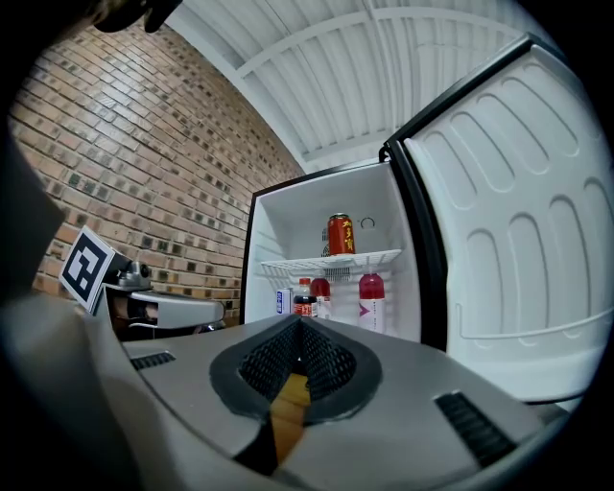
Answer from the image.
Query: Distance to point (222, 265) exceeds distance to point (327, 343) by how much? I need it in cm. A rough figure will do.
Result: 63 cm.
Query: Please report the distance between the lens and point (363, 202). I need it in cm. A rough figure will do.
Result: 43 cm.
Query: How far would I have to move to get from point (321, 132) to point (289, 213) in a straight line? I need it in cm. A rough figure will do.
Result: 179 cm.
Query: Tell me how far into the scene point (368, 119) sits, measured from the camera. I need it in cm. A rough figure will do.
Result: 139 cm.
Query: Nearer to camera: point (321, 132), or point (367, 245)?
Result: Point (367, 245).
